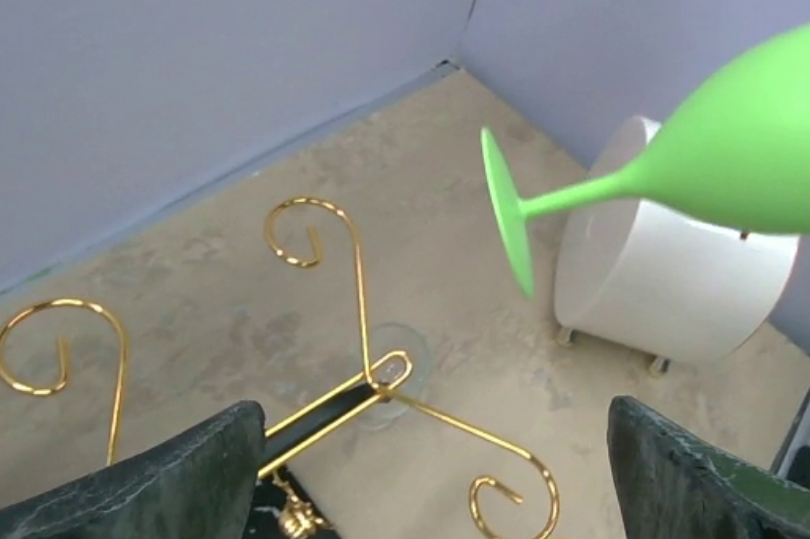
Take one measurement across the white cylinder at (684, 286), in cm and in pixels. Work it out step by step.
Actual size ~ 25.8 cm
Edges: (558, 256), (773, 307)
Size in pixels = sqrt((773 - 558)**2 + (307 - 256)**2) = 221 px
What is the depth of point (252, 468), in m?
0.139
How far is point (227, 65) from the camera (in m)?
0.633
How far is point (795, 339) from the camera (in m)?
0.924
